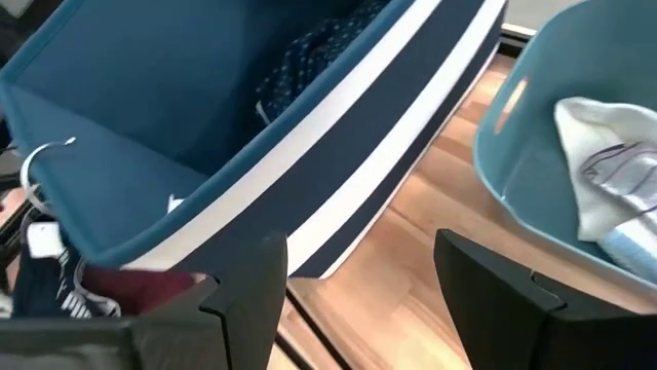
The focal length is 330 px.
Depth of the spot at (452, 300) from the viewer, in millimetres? Its depth is about 92 millimetres.
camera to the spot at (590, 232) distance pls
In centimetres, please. It's about 28.5 centimetres away.
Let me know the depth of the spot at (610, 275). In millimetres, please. Approximately 261 millimetres.
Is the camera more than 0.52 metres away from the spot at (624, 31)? No
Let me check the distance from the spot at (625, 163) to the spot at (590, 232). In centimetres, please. I'd say 6.4 centimetres.
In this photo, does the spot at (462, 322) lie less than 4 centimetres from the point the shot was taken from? No
